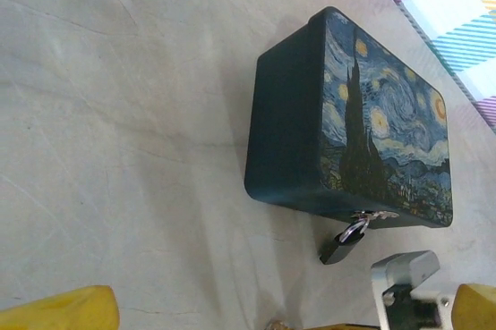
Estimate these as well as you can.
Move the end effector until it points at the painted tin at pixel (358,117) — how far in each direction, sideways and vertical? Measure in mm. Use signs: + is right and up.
[51, 2]

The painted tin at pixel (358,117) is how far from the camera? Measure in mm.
234

